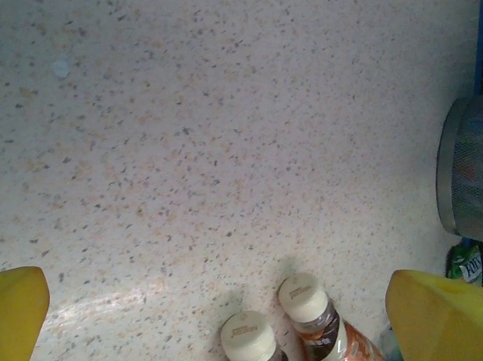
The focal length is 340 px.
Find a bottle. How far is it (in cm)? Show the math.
Location: (252, 351)
Opposite edges: (229, 359), (274, 338)
Span in pixels = sqrt((274 - 229)**2 + (359 - 338)**2) = 50 px
Actual span ~ 3.0 cm
Depth = focal length * actual span / span in pixels = 340 * 3.0 / 50 = 20.4 cm
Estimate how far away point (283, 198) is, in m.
0.254
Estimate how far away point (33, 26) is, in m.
0.141
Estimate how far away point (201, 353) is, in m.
0.212
